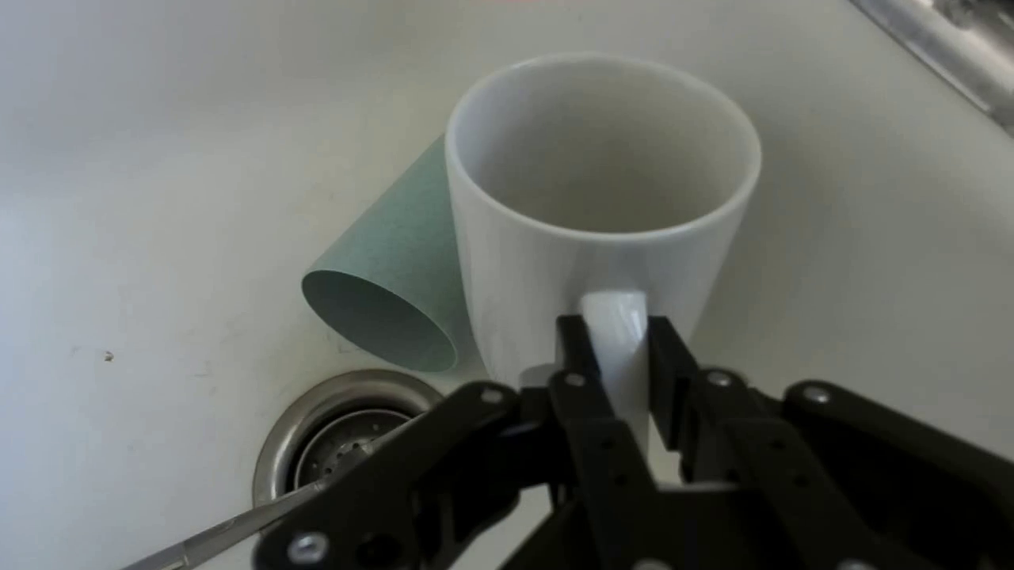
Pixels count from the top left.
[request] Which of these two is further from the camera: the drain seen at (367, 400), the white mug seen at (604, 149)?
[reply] drain
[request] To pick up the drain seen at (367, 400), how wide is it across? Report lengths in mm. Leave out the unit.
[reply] 40
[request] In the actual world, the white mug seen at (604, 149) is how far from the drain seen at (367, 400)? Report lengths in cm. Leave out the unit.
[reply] 19.3
